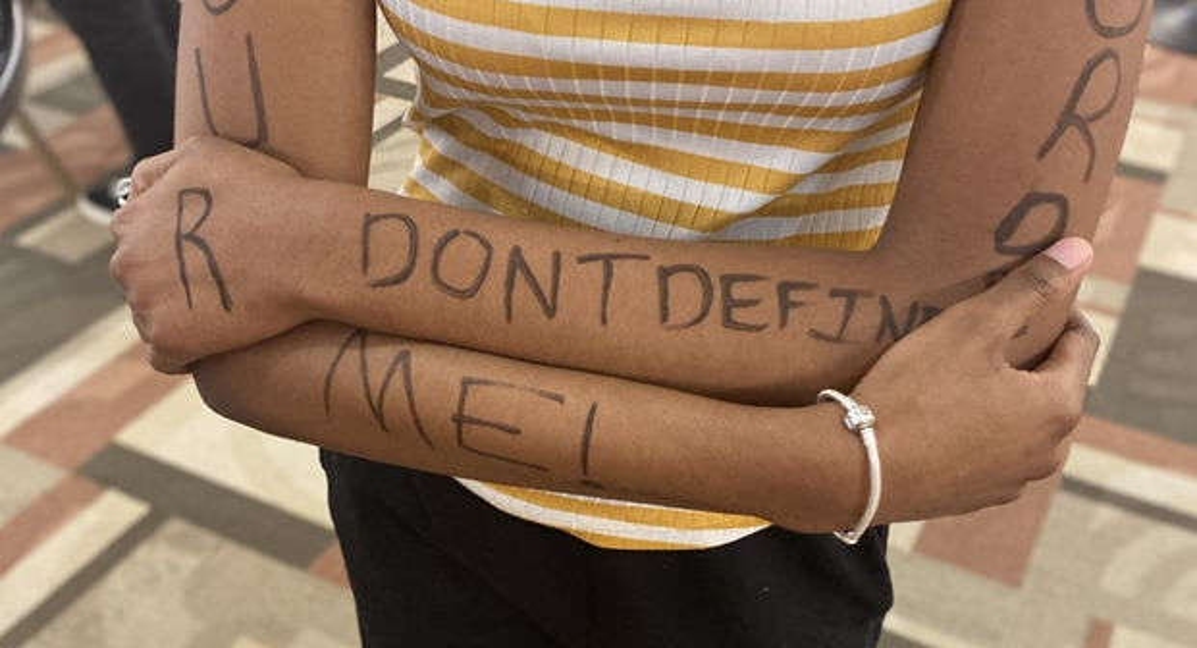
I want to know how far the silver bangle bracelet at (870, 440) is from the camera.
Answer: 59.8 centimetres
